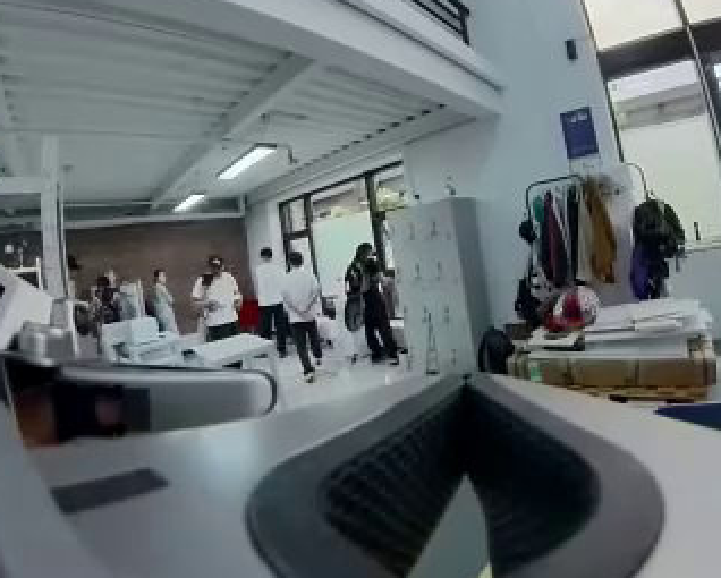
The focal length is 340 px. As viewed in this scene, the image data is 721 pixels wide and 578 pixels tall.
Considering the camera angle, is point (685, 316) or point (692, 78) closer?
point (685, 316)

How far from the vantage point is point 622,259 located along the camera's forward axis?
2176 millimetres

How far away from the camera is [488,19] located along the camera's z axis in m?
2.716

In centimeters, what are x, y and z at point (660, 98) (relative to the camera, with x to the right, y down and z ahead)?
(257.4, -162.8, 192.2)

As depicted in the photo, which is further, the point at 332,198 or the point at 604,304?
the point at 332,198

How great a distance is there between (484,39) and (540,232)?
87.37 inches

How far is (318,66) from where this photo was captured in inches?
76.25

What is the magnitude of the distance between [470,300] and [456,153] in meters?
1.598

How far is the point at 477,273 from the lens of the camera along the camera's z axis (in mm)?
3369

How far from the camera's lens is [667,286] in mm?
1909

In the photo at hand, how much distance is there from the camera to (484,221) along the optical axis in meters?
3.330

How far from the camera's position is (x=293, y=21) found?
1.460 metres

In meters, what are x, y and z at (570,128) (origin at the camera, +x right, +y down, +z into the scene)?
(1.811, -1.410, 2.411)

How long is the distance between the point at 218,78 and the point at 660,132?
148.61 inches

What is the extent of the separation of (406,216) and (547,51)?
7.309 feet

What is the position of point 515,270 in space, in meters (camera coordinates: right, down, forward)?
(1.525, -0.145, 3.187)

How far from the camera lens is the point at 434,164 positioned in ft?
11.982

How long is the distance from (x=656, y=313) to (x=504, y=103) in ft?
8.071

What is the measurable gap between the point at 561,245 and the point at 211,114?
3286mm

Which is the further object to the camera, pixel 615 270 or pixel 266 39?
pixel 615 270

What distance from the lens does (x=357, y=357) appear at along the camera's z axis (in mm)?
4726
